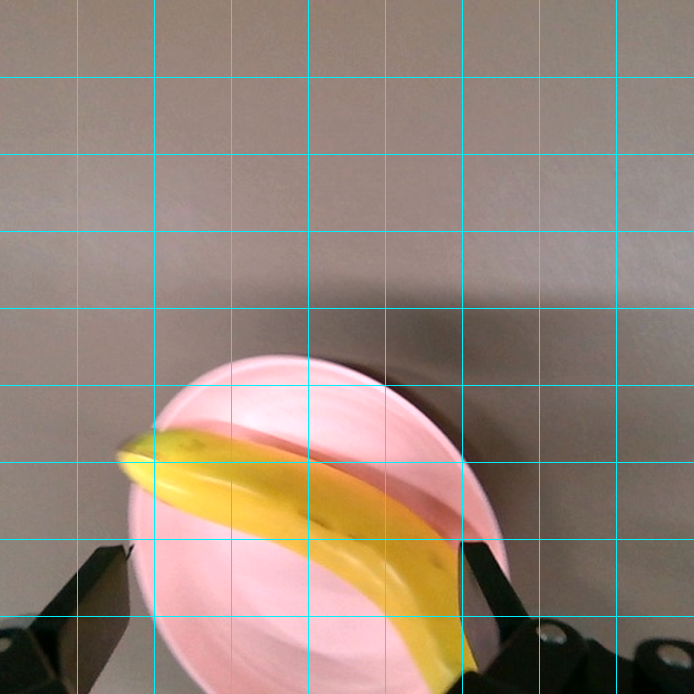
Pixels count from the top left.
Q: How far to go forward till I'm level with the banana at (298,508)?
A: Approx. 90 mm
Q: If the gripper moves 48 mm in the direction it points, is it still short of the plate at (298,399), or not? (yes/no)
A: Yes
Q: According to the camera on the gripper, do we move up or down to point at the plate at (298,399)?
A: Up
